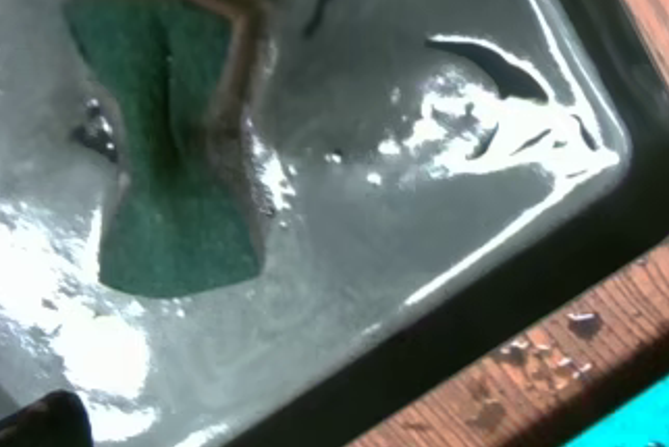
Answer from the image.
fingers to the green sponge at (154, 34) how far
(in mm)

134 mm

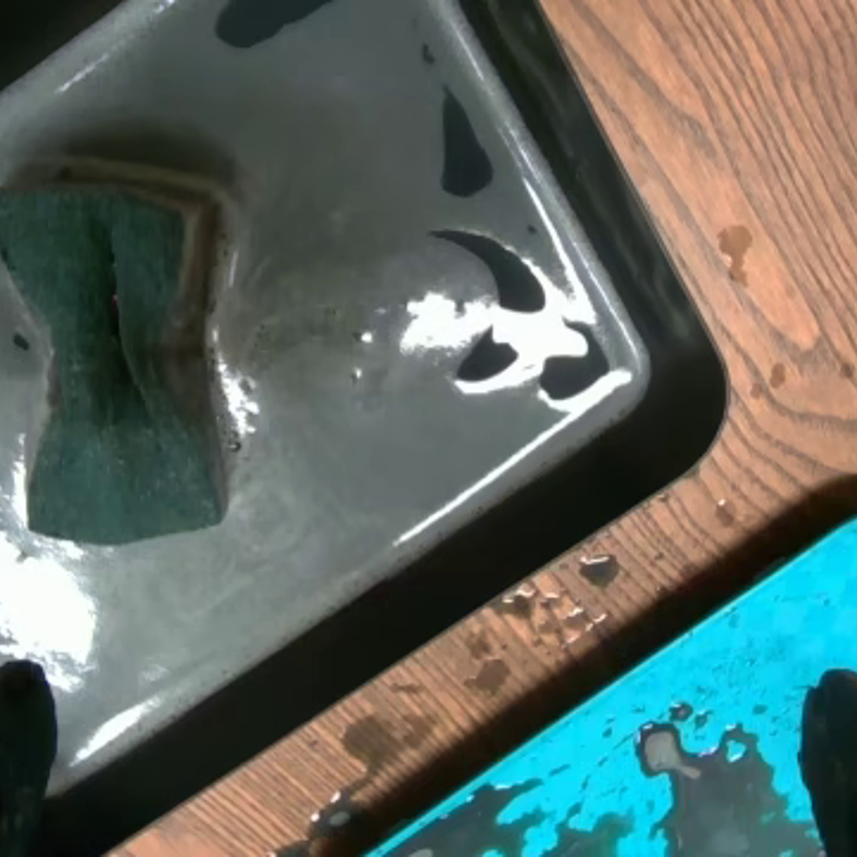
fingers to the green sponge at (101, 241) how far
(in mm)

136 mm

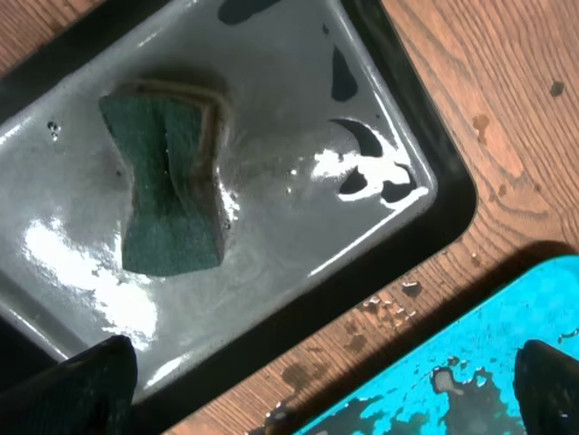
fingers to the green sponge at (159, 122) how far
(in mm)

136 mm

